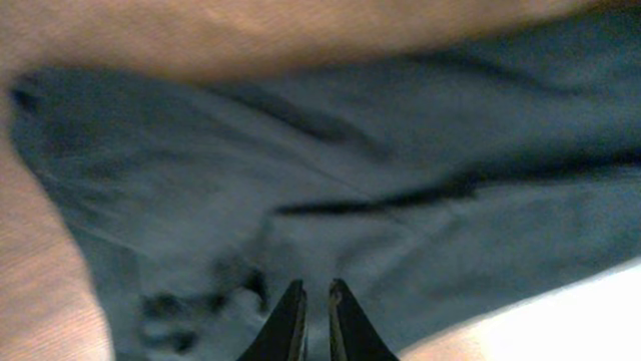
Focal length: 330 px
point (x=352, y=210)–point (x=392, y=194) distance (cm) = 2
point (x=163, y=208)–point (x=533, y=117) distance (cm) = 18
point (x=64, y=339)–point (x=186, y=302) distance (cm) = 8
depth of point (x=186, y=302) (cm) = 17
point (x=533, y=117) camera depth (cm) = 16
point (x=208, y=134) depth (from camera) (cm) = 13
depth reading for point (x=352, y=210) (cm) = 16
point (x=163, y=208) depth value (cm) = 14
